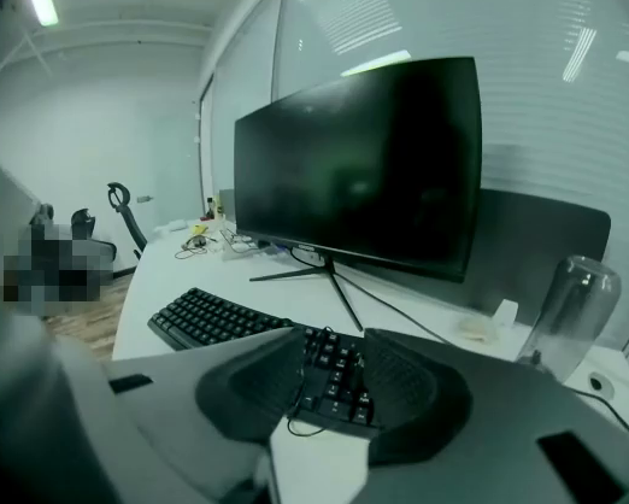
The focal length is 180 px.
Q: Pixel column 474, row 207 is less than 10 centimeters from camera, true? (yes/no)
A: No.
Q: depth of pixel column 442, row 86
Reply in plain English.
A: The camera is separated from pixel column 442, row 86 by 16.9 centimeters.
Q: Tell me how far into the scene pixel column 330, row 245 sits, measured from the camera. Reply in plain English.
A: From the viewpoint of this photo, pixel column 330, row 245 is 36.9 centimeters away.
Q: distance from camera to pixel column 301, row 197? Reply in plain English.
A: From the viewpoint of this photo, pixel column 301, row 197 is 38.5 centimeters away.
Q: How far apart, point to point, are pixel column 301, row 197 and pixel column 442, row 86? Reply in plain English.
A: The 3D distance between pixel column 301, row 197 and pixel column 442, row 86 comes to 33.1 centimeters.
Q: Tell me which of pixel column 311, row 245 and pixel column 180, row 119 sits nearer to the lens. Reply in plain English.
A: In this photo, of pixel column 311, row 245 and pixel column 180, row 119, the one closer to the camera is pixel column 311, row 245.
